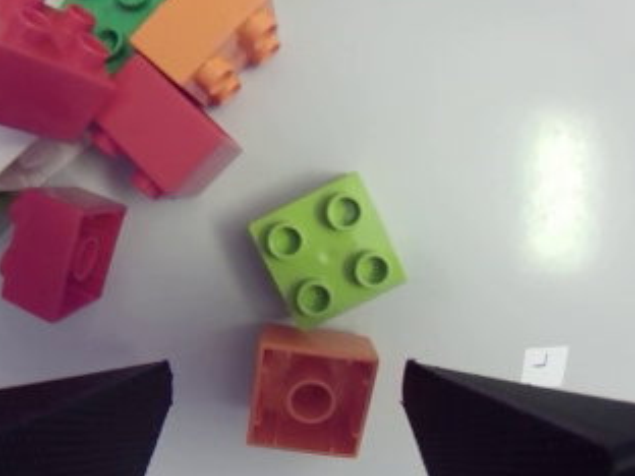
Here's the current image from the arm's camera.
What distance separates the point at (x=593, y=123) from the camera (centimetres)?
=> 13.5
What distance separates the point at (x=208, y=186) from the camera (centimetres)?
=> 13.3
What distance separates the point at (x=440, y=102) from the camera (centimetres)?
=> 13.3
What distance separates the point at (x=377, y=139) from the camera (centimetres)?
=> 13.3
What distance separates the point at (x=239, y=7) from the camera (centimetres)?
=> 9.8
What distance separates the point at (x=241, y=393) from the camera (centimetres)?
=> 14.0
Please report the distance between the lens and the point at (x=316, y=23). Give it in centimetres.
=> 12.9
